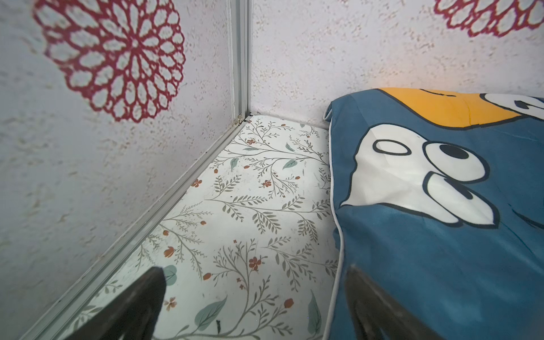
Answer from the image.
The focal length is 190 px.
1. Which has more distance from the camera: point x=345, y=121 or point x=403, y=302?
point x=345, y=121
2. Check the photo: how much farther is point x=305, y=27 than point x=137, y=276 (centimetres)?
around 16.5 centimetres
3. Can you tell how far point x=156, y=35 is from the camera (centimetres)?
around 25.3 centimetres
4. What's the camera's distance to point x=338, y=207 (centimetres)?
around 21.2 centimetres
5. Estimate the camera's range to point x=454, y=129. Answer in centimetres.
around 23.4 centimetres
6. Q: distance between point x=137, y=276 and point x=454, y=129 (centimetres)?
around 39.4 centimetres
